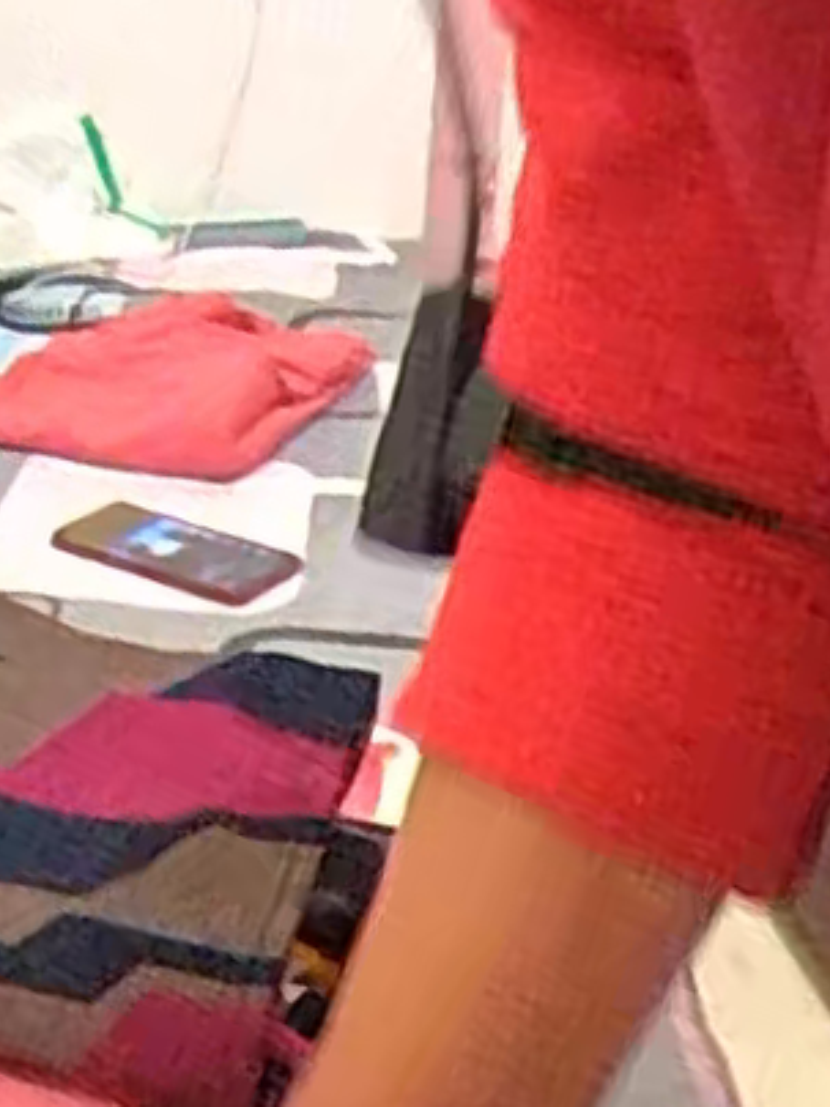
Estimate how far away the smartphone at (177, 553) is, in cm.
114.1
